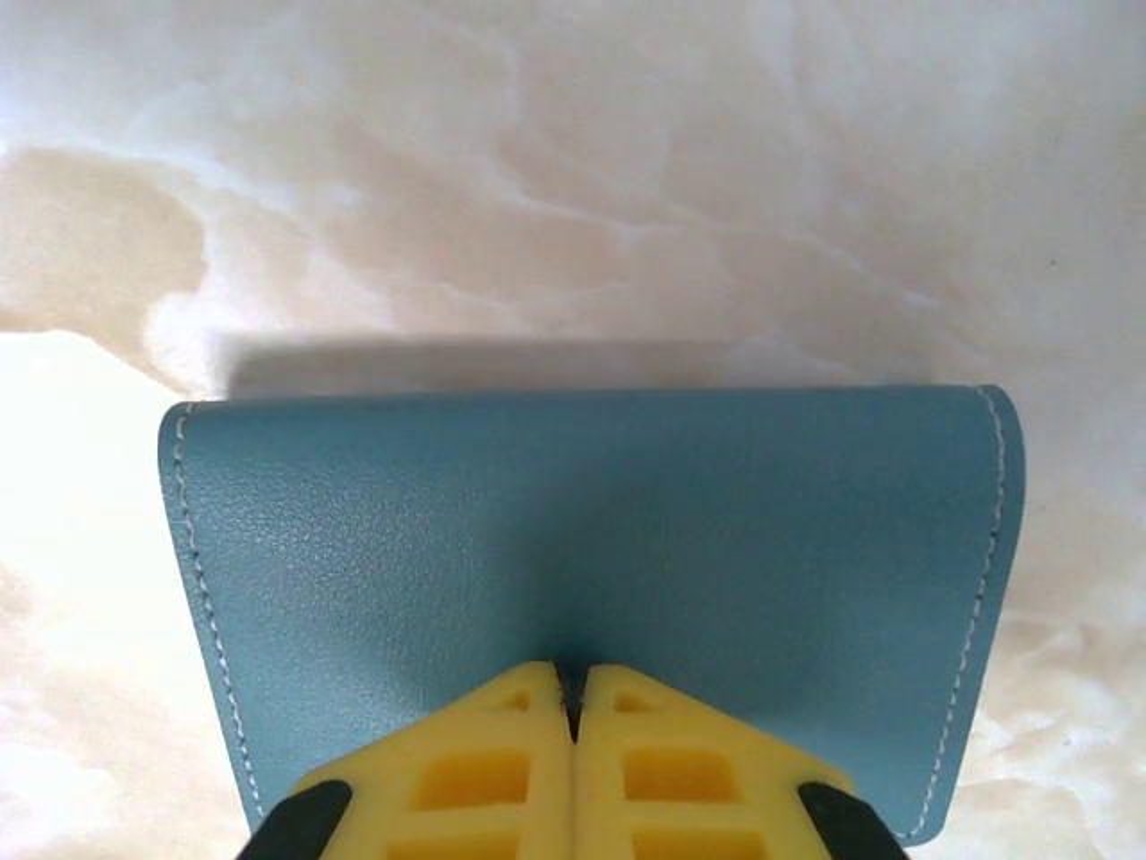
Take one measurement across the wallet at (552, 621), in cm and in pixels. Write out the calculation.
Actual span ≈ 10.4 cm
Edges: (196, 627), (999, 614)
Span in the image = √((999 - 196)² + (627 - 614)²) = 803 px
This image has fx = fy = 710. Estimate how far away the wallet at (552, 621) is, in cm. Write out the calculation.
Depth = focal length · actual span / span in the image = 710 · 10.4 / 803 = 9.2 cm
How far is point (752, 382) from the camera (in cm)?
9.8
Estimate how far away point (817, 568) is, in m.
0.088
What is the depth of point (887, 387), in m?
0.089
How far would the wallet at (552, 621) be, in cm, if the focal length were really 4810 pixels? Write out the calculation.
Depth = focal length · actual span / span in the image = 4810 · 10.4 / 803 = 62.3 cm
